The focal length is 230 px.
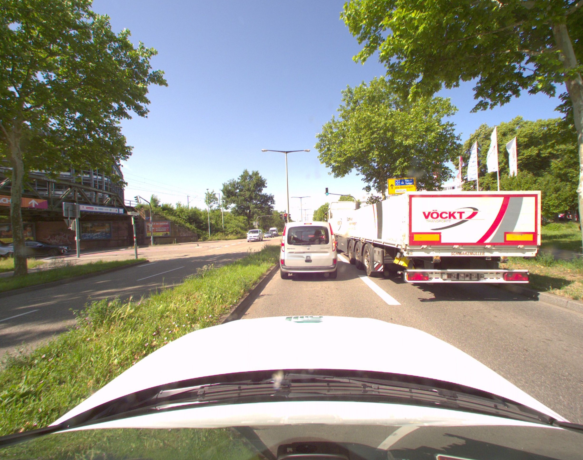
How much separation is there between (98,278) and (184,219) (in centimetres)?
3870

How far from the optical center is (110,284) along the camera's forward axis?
8.32 m

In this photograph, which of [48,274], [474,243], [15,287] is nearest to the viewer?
[474,243]

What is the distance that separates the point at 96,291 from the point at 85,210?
109 feet

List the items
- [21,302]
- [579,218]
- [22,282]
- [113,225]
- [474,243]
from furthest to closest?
[113,225] > [22,282] > [21,302] > [579,218] > [474,243]

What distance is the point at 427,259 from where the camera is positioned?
675 cm

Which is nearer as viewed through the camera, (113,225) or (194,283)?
(194,283)

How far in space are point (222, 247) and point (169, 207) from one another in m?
26.7

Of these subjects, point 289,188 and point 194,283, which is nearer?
point 194,283

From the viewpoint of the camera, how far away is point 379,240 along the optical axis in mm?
5667

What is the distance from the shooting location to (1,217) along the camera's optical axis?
109 feet

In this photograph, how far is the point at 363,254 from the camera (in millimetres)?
8005

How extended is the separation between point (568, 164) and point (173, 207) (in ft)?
184

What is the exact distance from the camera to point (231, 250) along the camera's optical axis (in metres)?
21.4

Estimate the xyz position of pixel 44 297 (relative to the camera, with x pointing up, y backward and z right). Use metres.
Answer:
(-1.92, -6.93, -7.04)

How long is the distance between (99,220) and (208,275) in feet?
143

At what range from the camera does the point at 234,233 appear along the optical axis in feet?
169

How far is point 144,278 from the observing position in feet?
29.6

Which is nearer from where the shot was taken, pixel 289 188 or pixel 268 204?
pixel 289 188

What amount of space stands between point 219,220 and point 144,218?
2071 centimetres

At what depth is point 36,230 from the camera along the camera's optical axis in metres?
34.4

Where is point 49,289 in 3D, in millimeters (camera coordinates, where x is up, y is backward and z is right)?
(-2027, -8379, -8351)

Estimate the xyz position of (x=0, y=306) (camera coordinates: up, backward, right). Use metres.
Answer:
(-1.94, -6.30, -7.47)
